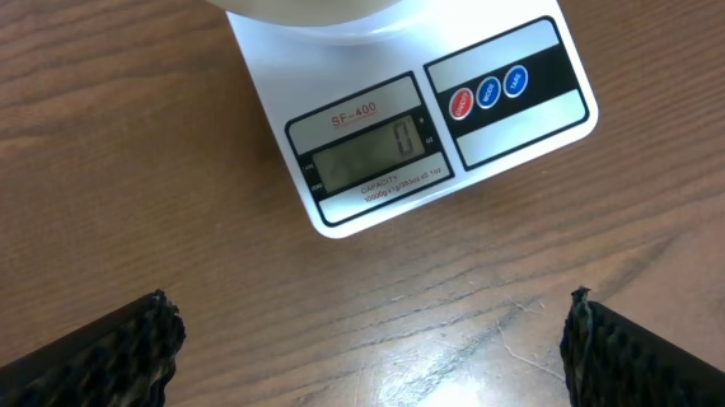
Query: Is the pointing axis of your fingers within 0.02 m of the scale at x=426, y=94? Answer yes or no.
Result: No
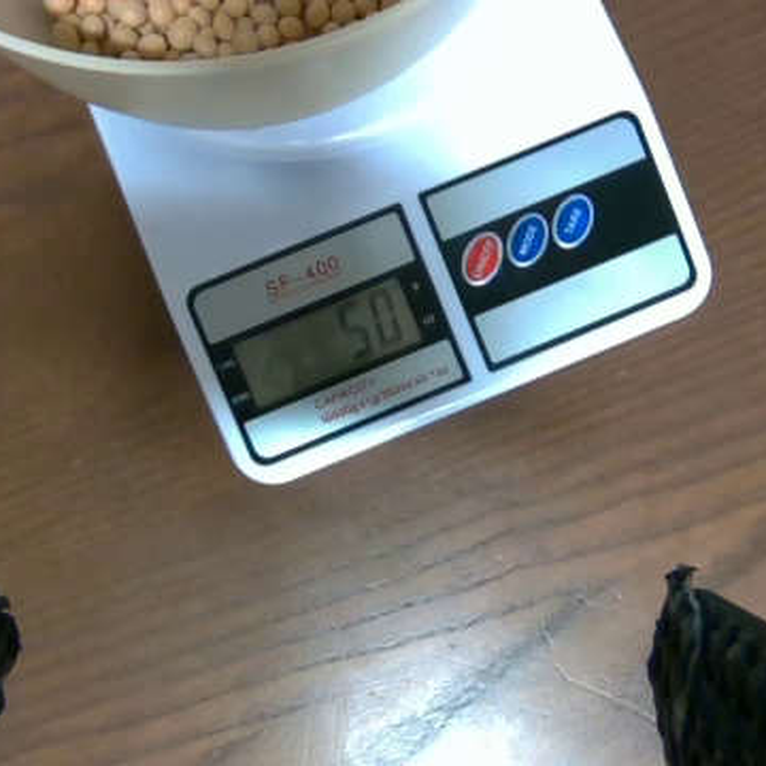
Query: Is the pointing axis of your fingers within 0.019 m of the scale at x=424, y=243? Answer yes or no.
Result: No
